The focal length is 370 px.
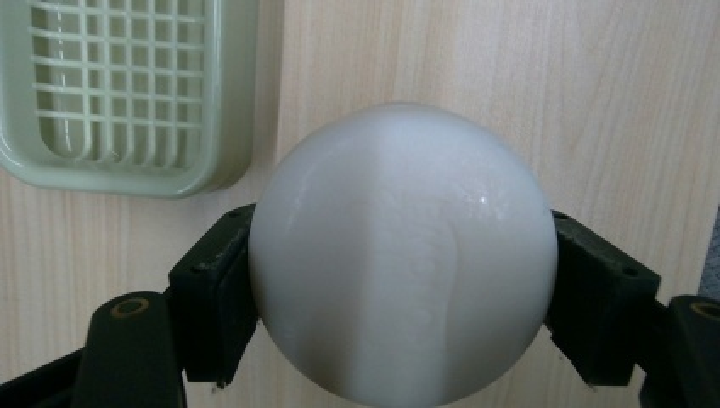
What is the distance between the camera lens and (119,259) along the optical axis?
0.567 ft

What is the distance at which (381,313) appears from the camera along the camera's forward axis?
2.81 inches

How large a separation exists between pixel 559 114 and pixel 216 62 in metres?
0.137

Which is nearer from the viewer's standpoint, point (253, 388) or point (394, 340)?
point (394, 340)

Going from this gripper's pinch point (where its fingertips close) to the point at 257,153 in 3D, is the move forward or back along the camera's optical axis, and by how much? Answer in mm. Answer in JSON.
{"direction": "forward", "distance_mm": 48}

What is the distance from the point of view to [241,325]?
78mm

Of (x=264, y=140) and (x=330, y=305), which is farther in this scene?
(x=264, y=140)

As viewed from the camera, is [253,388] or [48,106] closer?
[48,106]

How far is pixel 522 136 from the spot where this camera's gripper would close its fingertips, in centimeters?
8.3

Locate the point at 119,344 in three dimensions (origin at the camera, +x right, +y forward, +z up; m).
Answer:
(-0.037, 0.057, -0.022)

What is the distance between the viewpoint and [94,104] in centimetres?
14.2

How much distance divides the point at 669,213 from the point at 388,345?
162mm

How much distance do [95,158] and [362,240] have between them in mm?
129

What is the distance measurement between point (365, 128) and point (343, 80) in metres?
0.094

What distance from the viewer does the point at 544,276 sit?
0.073m

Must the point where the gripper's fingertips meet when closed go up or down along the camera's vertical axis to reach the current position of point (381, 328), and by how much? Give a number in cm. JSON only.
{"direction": "down", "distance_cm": 1.7}

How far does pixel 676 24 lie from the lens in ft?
0.487

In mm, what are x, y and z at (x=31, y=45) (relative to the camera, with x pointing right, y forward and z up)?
(-121, 135, 59)

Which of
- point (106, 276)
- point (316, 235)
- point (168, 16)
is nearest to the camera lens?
point (316, 235)

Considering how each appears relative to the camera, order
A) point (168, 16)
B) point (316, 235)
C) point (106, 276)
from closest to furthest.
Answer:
point (316, 235), point (168, 16), point (106, 276)

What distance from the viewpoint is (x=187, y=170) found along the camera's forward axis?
0.130 m

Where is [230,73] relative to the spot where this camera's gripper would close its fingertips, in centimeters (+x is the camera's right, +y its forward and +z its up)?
(-5.5, 1.6, 5.3)

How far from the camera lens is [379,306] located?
71 millimetres

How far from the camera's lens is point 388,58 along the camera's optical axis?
15.3cm

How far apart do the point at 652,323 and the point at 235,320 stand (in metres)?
0.079

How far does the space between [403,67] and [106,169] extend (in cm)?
12.2

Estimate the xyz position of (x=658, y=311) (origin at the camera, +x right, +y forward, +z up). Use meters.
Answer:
(0.054, 0.066, -0.019)
